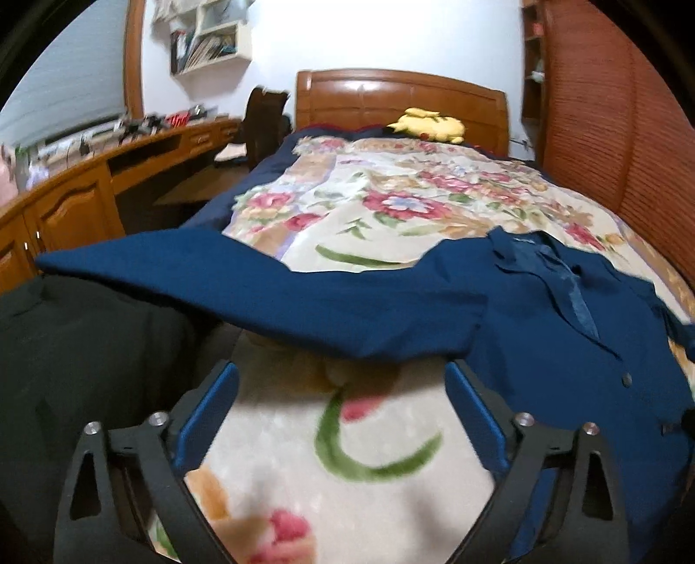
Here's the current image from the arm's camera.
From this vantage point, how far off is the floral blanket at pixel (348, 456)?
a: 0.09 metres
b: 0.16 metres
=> b
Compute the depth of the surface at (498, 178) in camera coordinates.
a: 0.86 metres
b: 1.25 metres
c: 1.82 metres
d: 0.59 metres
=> a
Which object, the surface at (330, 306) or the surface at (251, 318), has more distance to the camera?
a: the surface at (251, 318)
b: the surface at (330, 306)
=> b
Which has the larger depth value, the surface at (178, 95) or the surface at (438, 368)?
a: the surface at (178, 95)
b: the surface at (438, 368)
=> a
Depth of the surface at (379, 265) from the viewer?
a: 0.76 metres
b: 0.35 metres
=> b
